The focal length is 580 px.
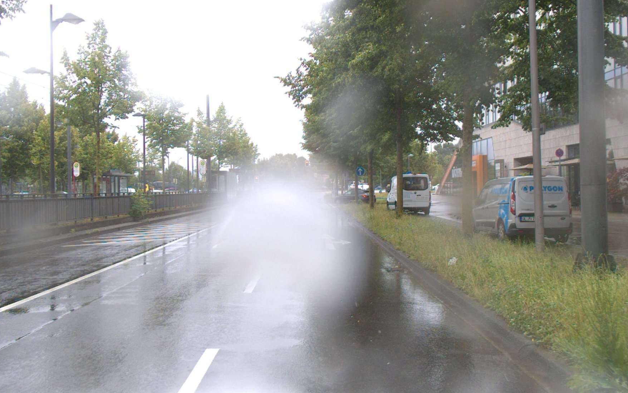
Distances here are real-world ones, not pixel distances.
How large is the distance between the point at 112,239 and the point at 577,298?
1491 cm

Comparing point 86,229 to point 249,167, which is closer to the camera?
point 86,229

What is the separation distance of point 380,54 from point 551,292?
30.3 feet

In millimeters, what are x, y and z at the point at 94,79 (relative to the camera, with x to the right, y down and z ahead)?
(-8035, -4062, 21121)

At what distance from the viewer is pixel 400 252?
13656mm

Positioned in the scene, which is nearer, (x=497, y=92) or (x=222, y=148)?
(x=497, y=92)

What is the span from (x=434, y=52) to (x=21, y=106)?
5904 centimetres

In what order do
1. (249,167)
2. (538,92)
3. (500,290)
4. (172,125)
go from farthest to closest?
(249,167), (172,125), (538,92), (500,290)

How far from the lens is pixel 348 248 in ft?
126

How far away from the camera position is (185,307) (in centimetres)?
743

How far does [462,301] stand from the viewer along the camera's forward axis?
7.69 m

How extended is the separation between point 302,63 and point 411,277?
39.2ft

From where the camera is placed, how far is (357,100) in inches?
917

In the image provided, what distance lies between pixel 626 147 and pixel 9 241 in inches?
1126

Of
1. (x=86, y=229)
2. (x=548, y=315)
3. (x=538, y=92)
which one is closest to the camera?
(x=548, y=315)

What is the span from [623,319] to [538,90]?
8809 mm

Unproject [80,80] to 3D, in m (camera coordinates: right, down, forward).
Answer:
(-8.52, -4.02, 21.06)

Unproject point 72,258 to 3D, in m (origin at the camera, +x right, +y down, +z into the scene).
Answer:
(-7.94, 1.93, 19.05)

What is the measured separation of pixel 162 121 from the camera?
32785 mm

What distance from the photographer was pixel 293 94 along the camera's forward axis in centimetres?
2235

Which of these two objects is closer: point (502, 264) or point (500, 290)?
point (500, 290)

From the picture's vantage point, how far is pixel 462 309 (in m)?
7.54

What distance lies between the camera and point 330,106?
22968mm
